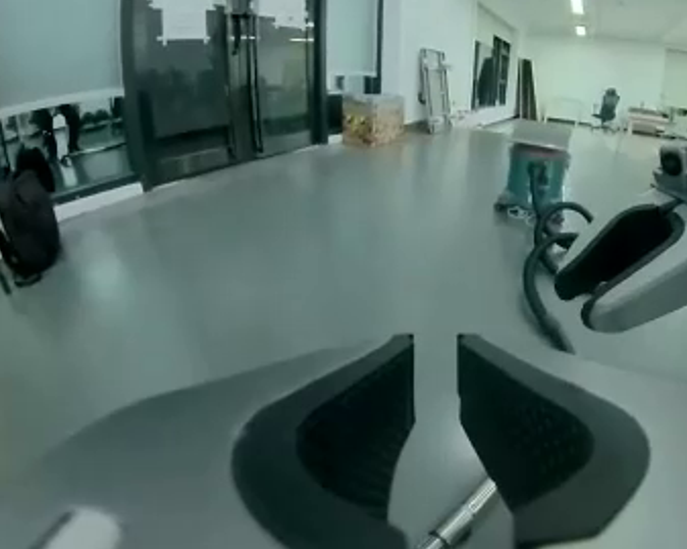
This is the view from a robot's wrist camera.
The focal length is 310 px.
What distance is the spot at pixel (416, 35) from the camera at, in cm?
The camera is 277.2 cm from the spot at pixel (416, 35).

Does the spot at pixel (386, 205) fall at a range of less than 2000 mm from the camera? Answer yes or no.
Yes

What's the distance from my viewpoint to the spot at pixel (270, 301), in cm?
It's 101.3 cm away.

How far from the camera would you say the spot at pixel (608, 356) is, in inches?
Close to 24.3 in.

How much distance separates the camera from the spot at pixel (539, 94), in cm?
The camera is 554.2 cm from the spot at pixel (539, 94).

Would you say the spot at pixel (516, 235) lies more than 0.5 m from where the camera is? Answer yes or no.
Yes

